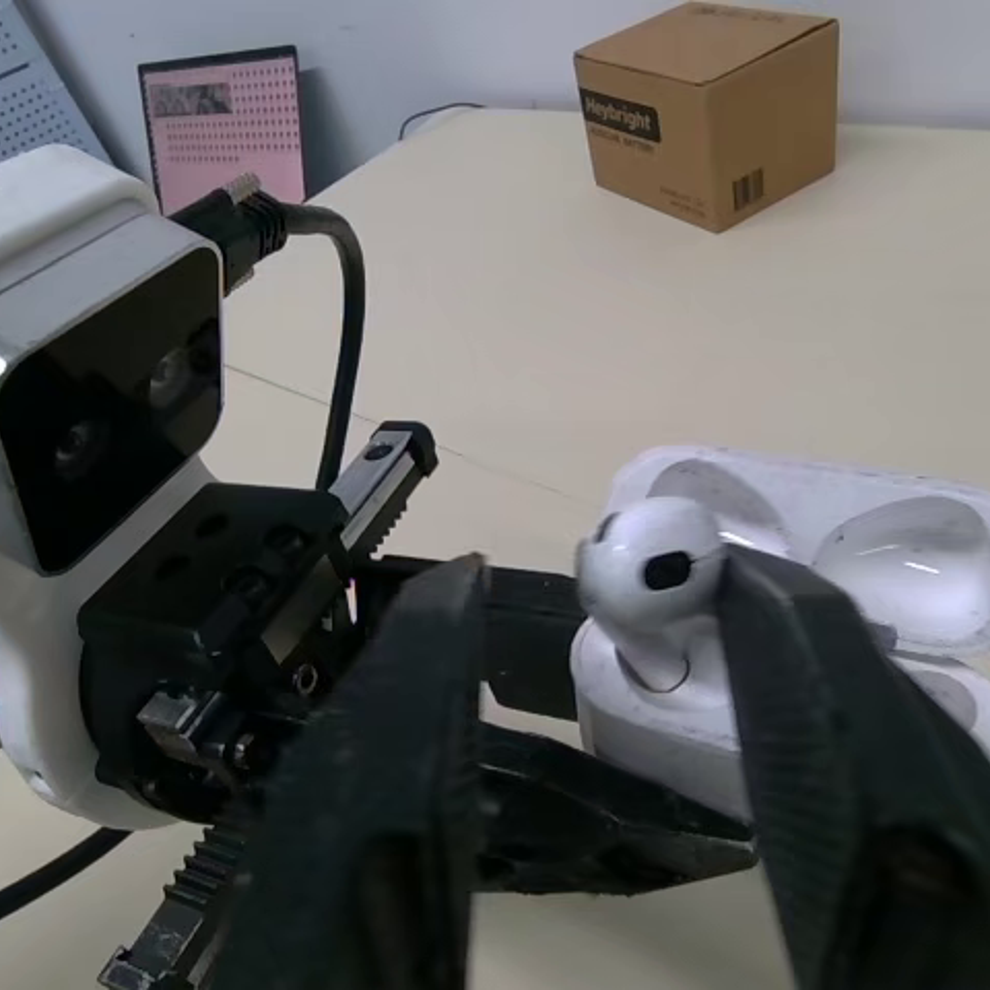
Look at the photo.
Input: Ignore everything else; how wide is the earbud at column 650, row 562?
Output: 0.016 metres
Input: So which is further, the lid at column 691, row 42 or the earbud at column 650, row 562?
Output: the lid
